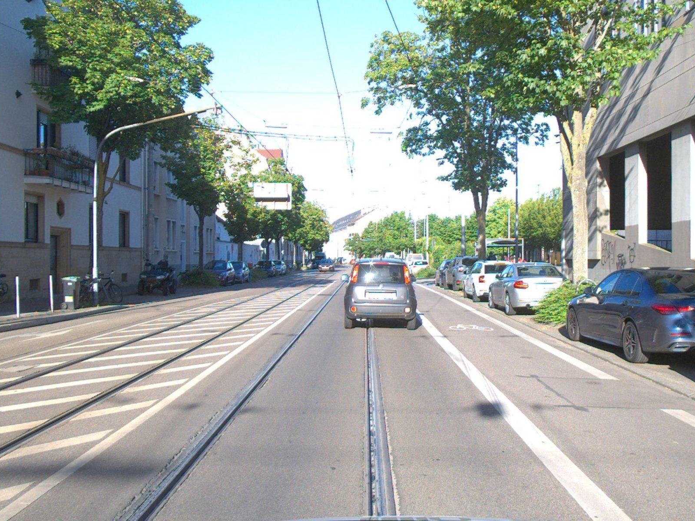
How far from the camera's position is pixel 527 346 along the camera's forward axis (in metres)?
12.8

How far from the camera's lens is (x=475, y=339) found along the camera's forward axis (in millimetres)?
13612

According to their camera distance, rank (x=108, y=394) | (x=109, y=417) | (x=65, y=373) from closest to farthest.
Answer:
(x=109, y=417), (x=108, y=394), (x=65, y=373)

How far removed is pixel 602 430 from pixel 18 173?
2318cm

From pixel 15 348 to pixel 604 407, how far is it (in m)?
10.3

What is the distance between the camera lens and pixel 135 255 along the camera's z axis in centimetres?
3683

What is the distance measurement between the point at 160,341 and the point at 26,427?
6.69m

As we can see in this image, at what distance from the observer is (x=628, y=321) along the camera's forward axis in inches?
443

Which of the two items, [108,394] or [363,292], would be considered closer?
[108,394]

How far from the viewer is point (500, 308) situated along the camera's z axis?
21.8 meters

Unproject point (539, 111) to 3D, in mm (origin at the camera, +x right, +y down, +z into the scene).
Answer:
(5227, -3873, 18860)

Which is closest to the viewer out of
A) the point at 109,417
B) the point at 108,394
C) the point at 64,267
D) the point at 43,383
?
the point at 109,417

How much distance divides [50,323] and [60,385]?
10.6 metres

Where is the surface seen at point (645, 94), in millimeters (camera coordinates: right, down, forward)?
(9953, -5285, 23016)

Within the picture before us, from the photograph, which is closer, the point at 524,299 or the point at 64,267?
the point at 524,299

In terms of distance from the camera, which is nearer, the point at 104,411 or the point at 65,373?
the point at 104,411

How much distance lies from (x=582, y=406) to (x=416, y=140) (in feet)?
75.2

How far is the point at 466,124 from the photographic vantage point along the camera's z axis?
103 feet

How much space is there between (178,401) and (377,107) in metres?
21.9

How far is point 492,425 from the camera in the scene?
21.6ft

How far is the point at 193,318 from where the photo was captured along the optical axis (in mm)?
18748

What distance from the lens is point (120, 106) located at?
2396 cm

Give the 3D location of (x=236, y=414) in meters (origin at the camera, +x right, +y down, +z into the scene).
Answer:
(-1.10, 1.46, 7.04)
